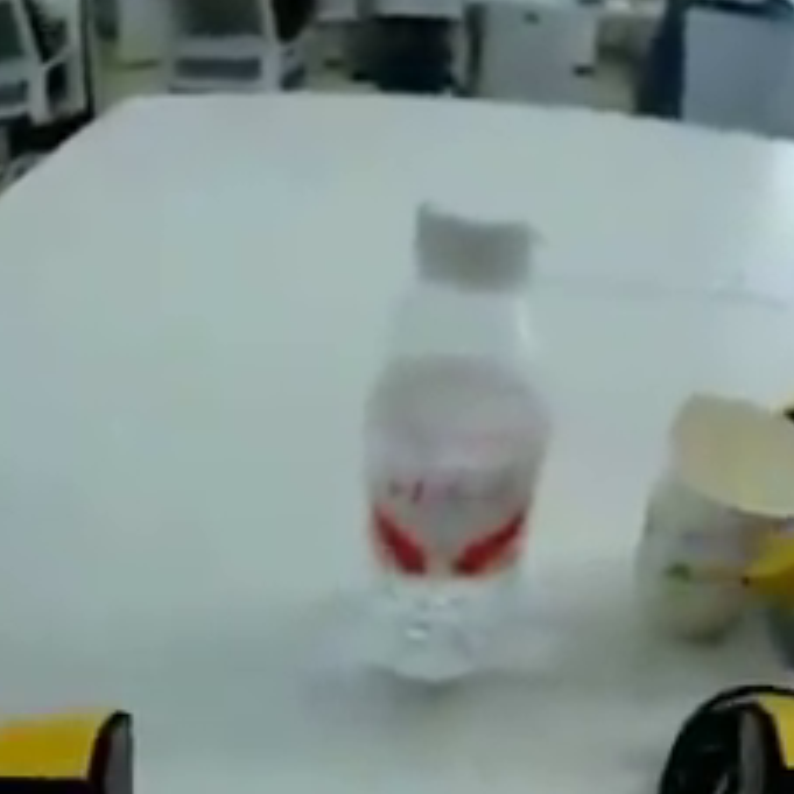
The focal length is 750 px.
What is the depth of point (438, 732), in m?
0.251
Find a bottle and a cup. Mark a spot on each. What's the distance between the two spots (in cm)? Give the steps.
Bottle: pixel (442, 456), depth: about 20.4 cm
Cup: pixel (732, 508), depth: about 24.4 cm
Difference in the image plane: about 10.7 cm
Depth difference = 24.4 - 20.4 = 4.0 cm
Total distance = sqrt(difference in the image plane^2 + depth difference^2) = sqrt(10.7^2 + 4.0^2) = 11.4 cm
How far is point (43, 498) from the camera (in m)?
0.333
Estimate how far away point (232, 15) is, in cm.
233.5
